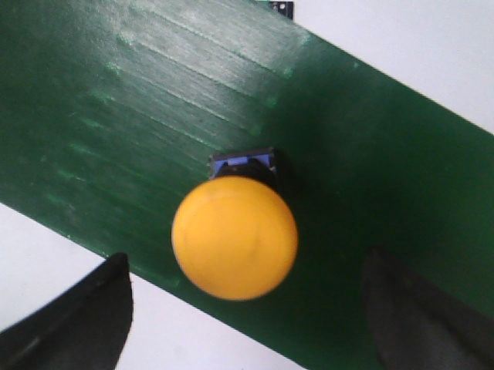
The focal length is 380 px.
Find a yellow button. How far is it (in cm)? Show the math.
Position in the image: (235, 238)
Edge pixels: (172, 237), (297, 237)
Size in the image = 297 - 172 = 125 px
Physical size ≈ 3.7 cm
Distance = focal length × physical size / size in the image = 380 × 3.7 / 125 = 11.2 cm
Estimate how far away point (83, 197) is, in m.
0.194
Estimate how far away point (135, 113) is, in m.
0.184
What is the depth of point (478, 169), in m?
0.176
